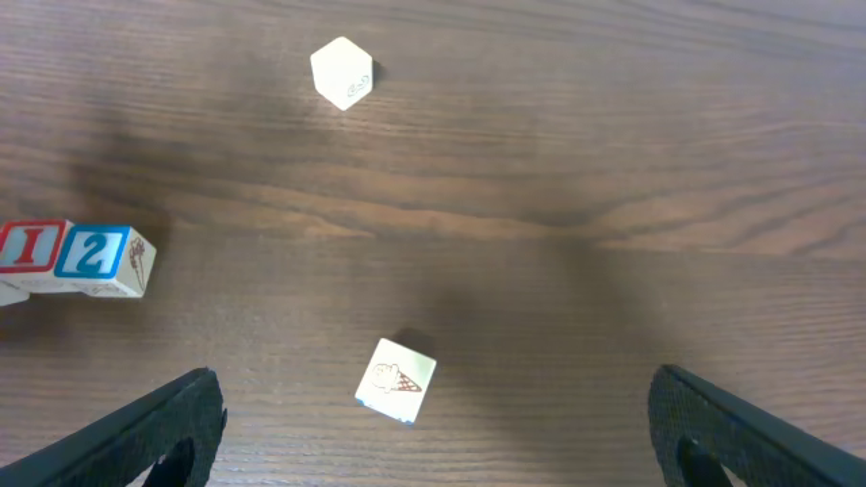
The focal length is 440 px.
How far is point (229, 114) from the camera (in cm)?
29.9
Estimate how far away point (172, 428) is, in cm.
8.2
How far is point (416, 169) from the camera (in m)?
0.295
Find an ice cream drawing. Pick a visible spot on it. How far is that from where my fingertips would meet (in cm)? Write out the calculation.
Where the fingertips would meet: pixel (428, 402), depth ≈ 9.5 cm
Ice cream drawing: pixel (389, 379), depth ≈ 20.7 cm
Ahead = object depth − fingertip depth = 20.7 − 9.5 = 11.2 cm
Right of the fingertips ≈ -1.9 cm
Down from the fingertips ≈ 3.0 cm
Straight-line distance = √(ahead² + right² + down²) = √(11.2² + (-1.9)² + 3.0²) = 11.7 cm
